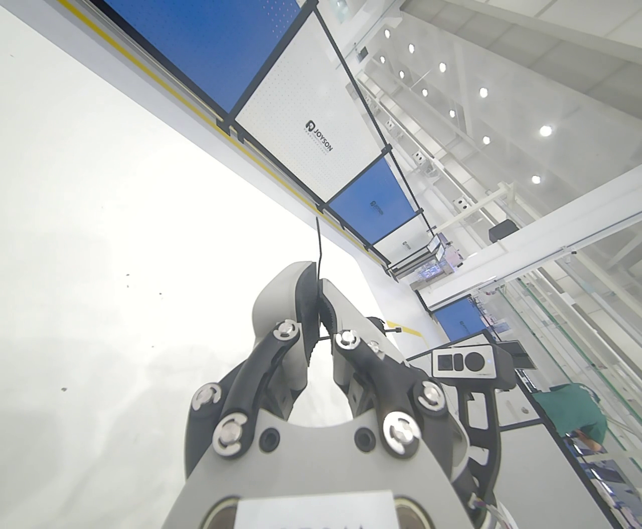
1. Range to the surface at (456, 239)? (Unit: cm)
Its depth is about 472.5 centimeters.
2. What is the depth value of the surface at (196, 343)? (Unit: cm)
Depth: 21.4 centimeters.
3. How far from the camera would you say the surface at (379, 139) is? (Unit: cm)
The camera is 221.3 centimeters from the surface at (379, 139).
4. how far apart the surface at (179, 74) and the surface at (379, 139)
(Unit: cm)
Close to 171.8 centimeters.
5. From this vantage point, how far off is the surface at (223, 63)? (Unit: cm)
I'd estimate 151.4 centimeters.
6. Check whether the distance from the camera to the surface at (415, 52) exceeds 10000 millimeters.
No
